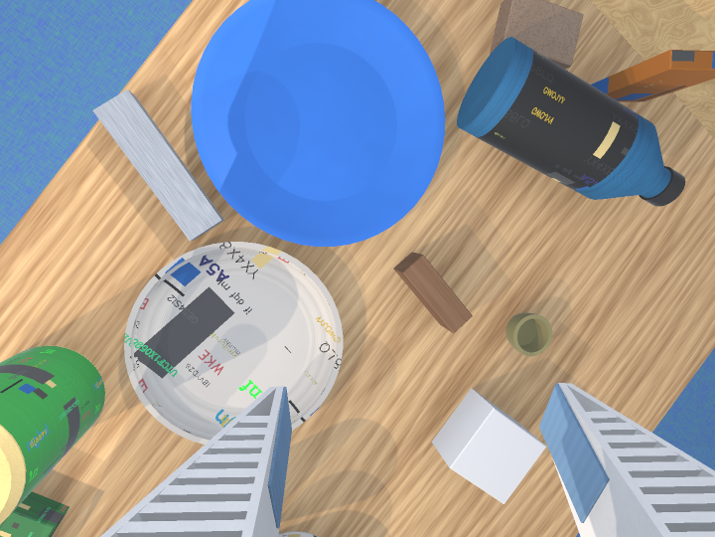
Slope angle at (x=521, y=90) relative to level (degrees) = 13
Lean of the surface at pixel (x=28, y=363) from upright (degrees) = 0
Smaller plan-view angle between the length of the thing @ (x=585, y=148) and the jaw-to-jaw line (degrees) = 24
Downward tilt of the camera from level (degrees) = 78
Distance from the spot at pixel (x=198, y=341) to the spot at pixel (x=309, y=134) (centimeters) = 18.1
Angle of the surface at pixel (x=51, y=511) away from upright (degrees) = 0
